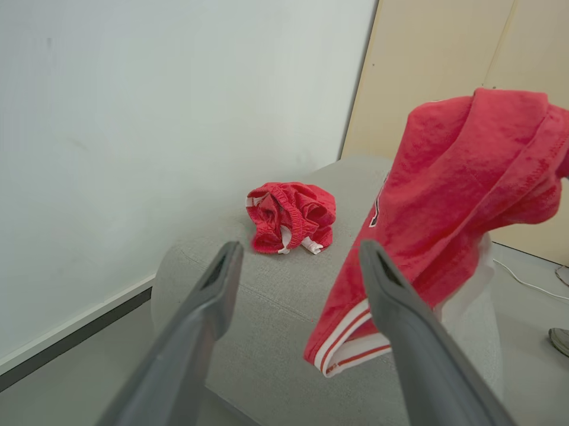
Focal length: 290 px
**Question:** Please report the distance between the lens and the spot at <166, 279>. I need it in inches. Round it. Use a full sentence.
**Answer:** In camera coordinates, the spot at <166, 279> has a depth of 19 inches.

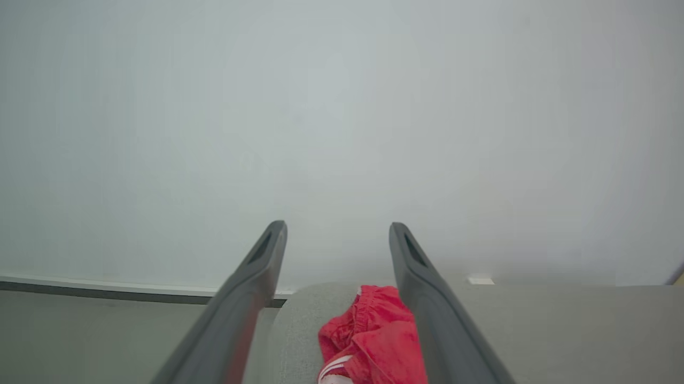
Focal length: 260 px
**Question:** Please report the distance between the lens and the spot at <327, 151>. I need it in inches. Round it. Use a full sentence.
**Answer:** In camera coordinates, the spot at <327, 151> has a depth of 23 inches.

